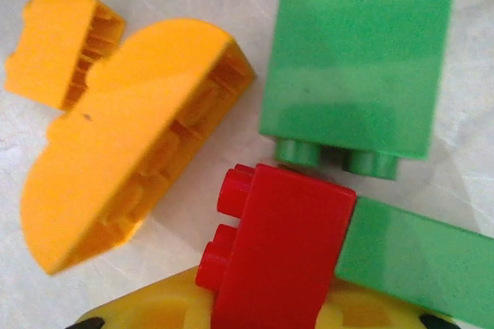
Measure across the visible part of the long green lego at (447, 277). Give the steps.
Physical size ~ 1.6 cm
Opposite edges: (436, 311), (463, 229)
Size in pixels = sqrt((463 - 436)**2 + (311 - 229)**2) = 86 px
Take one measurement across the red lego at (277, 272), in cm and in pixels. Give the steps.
Physical size ~ 2.5 cm
Opposite edges: (204, 251), (328, 288)
Size in pixels = sqrt((328 - 204)**2 + (288 - 251)**2) = 129 px
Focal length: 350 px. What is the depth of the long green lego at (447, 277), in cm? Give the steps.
Distance = focal length * physical size / size in pixels = 350 * 1.6 / 86 = 6.5 cm
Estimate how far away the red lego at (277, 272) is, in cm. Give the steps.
Distance = focal length * physical size / size in pixels = 350 * 2.5 / 129 = 6.8 cm
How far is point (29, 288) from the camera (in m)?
0.108
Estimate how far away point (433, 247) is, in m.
0.063
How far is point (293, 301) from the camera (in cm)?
6.3
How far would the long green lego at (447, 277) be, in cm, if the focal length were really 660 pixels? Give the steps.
Distance = focal length * physical size / size in pixels = 660 * 1.6 / 86 = 12.3 cm
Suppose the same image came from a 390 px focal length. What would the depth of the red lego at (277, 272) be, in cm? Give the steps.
Distance = focal length * physical size / size in pixels = 390 * 2.5 / 129 = 7.6 cm
